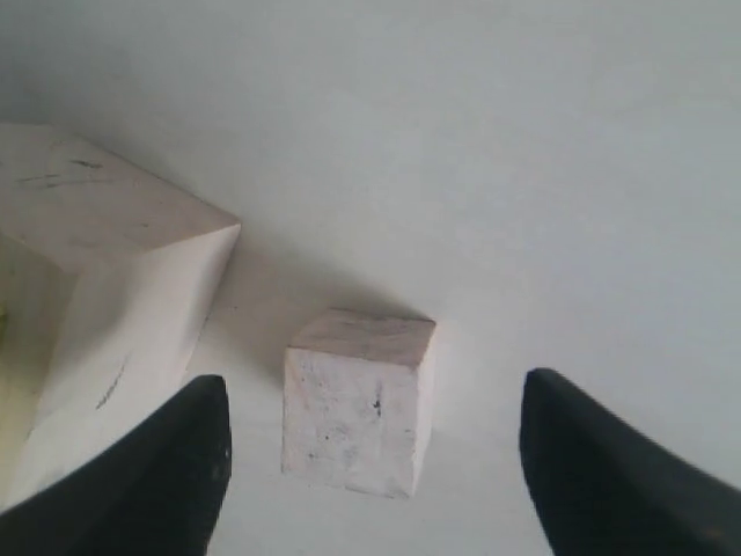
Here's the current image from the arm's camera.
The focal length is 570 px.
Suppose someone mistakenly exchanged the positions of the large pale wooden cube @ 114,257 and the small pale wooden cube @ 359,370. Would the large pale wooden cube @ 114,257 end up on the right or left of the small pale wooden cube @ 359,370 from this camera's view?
right
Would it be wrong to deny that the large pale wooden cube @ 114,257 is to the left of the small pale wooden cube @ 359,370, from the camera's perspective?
yes
